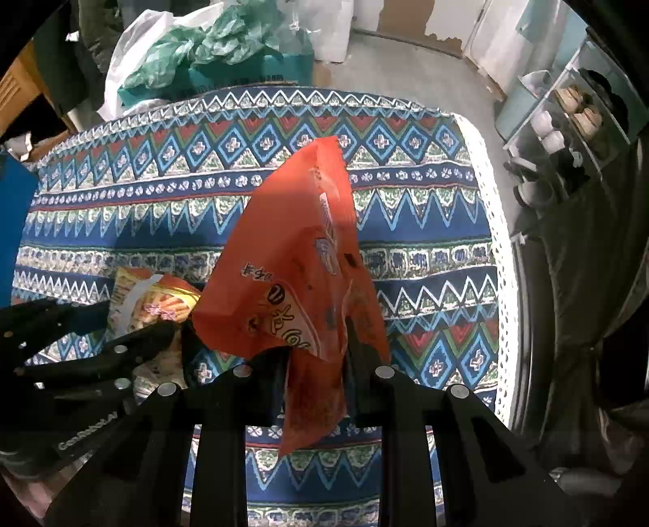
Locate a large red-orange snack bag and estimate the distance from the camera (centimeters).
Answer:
(292, 259), 8.7 centimeters

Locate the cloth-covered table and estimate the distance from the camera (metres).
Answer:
[496,252], 0.172 metres

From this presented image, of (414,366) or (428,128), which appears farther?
(428,128)

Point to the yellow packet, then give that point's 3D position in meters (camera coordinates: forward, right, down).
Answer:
(150, 303), at (0.129, -0.101, 0.025)

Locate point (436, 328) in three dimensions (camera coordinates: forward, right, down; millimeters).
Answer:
(161, 88, 47)

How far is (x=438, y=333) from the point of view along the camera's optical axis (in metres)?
0.160

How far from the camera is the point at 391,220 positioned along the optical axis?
0.198m

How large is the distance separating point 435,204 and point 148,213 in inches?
10.37

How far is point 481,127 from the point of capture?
76.4 cm

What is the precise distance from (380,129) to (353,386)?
22.6 centimetres

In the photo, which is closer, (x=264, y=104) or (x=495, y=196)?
(x=495, y=196)

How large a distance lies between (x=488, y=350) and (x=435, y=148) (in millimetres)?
185

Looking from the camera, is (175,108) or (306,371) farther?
(175,108)

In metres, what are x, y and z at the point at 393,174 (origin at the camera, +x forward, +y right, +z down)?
(0.205, 0.070, -0.078)

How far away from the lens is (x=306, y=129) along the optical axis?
218 millimetres

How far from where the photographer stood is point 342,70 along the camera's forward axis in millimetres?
811

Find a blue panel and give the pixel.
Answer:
[16,227]

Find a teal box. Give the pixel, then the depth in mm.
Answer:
(264, 69), 303 mm

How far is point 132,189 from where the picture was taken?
206mm

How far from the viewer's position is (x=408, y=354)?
0.160 meters

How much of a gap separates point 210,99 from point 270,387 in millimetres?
274

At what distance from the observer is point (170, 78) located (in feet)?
0.774
